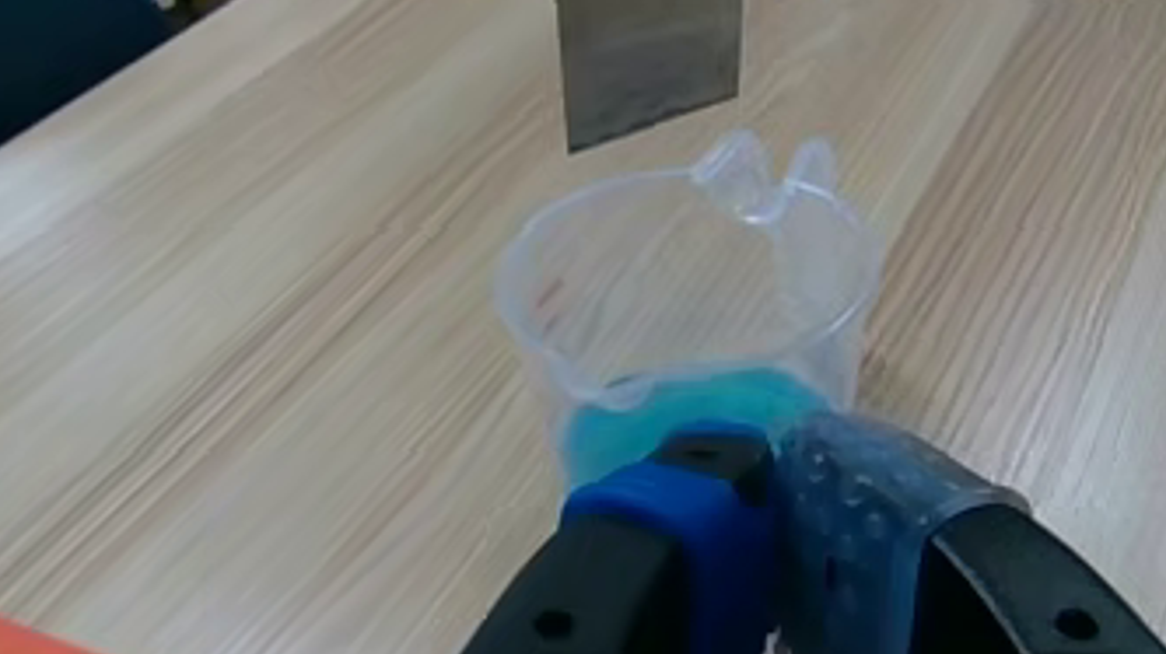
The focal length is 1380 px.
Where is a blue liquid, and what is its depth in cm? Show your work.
Pixel: (604, 438)
Endpoints: (562, 446), (811, 389)
Apparent size = sqrt((811 - 562)^2 + (446 - 389)^2) = 255 px
Actual size ≈ 6.1 cm
Distance from the camera = focal length * actual size / apparent size = 1380 * 6.1 / 255 = 33.0 cm
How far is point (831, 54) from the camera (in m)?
0.611
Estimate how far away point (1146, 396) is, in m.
0.414
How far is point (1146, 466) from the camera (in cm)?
39.1
